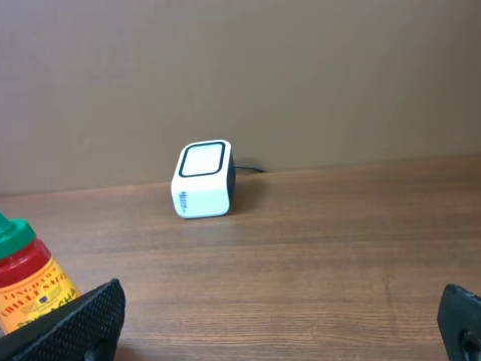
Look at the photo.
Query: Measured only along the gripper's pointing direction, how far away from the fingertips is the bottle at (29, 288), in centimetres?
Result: 10.8 cm
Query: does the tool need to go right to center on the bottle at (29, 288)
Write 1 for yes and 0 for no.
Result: 0
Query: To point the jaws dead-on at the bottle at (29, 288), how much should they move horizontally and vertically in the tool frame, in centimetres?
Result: 18.5 cm left, 9.8 cm down
